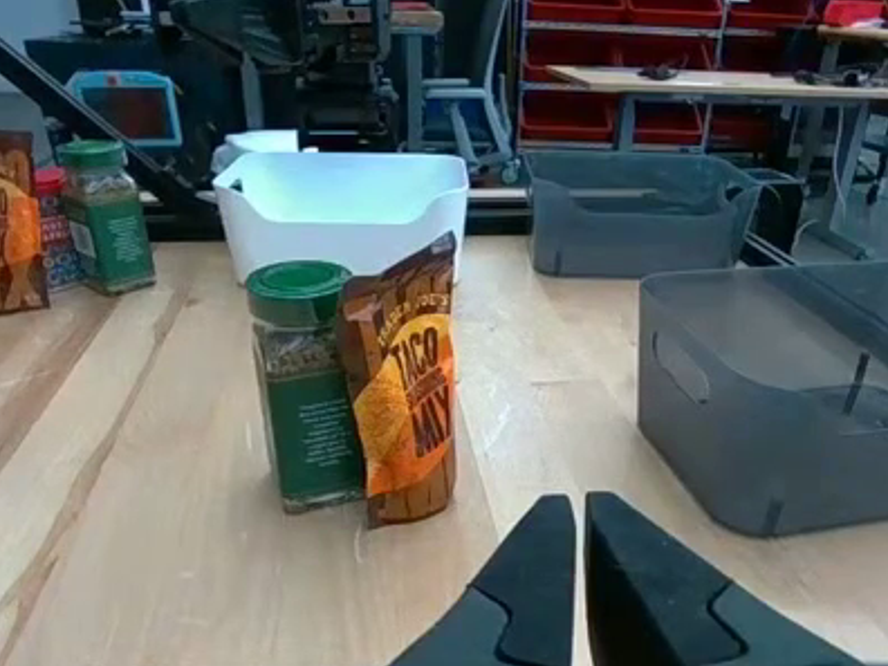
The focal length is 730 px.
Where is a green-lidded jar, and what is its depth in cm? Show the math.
Position in the image: (308, 382)
Opposite edges: (298, 260), (310, 507)
Apparent size = √((310 − 298)² + (507 − 260)²) = 247 px
True size ≈ 11.2 cm
Depth = focal length × true size ÷ apparent size = 730 × 11.2 ÷ 247 = 33.1 cm
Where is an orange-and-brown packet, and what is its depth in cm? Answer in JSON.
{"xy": [404, 391], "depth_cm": 30.7}
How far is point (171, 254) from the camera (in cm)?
63.6
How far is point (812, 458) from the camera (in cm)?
29.8
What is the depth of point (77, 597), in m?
0.285
